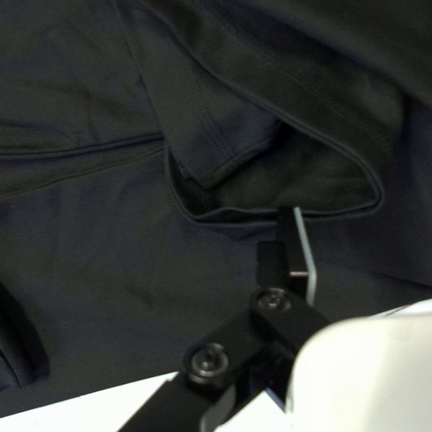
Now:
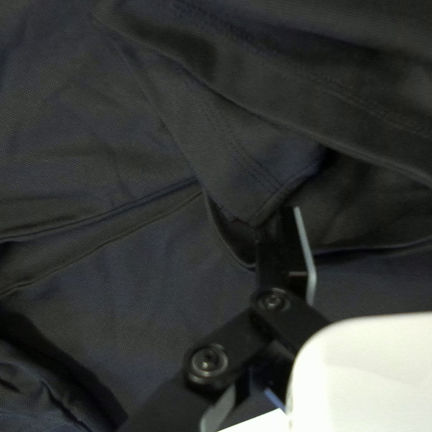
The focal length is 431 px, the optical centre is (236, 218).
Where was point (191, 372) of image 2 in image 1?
on the gripper
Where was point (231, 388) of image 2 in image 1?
on the gripper
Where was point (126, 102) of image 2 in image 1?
[110, 52]
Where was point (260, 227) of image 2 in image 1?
[210, 191]
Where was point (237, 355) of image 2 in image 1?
on the gripper
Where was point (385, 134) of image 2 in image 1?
[329, 122]
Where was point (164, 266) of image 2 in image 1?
[114, 211]
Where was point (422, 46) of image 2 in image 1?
[370, 57]
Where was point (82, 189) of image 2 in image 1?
[51, 123]
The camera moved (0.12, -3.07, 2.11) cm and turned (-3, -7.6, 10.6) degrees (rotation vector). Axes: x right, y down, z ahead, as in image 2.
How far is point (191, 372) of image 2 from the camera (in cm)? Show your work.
Same point in image 1: it moves with the camera, so can't triangulate
Depth ≈ 9.6 cm
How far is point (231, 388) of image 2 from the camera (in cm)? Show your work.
Same point in image 1: it moves with the camera, so can't triangulate
Depth ≈ 9.4 cm
